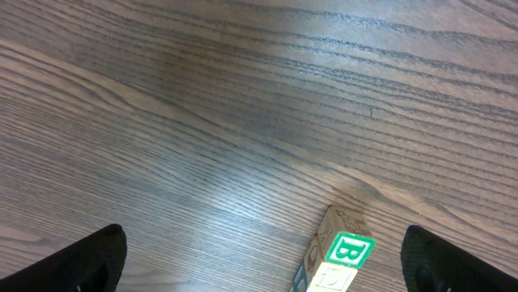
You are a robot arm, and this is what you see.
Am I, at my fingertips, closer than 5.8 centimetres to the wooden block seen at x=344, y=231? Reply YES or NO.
NO
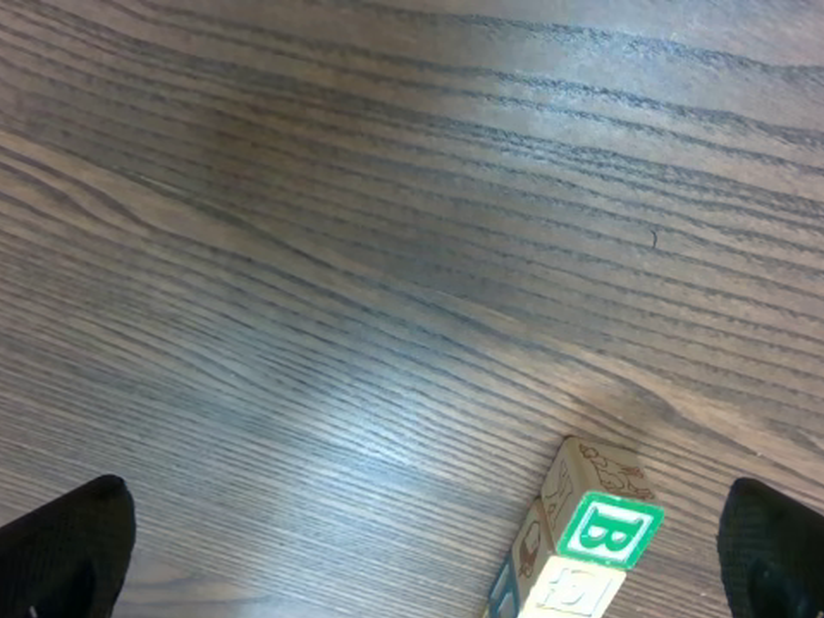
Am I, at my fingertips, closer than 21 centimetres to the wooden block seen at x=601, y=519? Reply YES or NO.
YES
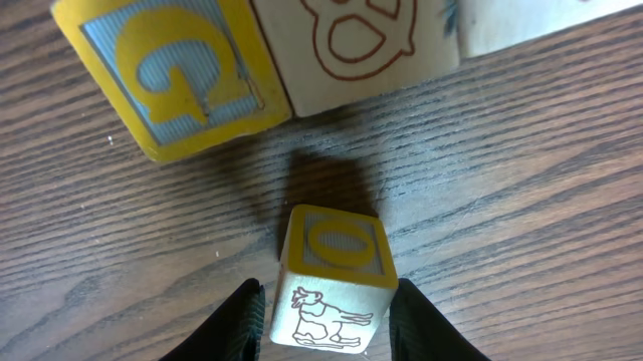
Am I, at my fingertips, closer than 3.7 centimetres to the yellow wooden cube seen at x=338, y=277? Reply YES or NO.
YES
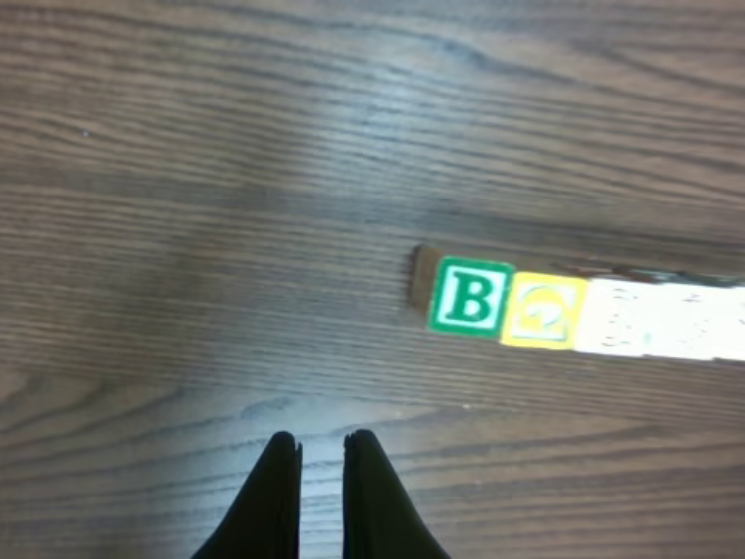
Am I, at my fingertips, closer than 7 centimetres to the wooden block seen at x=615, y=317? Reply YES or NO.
NO
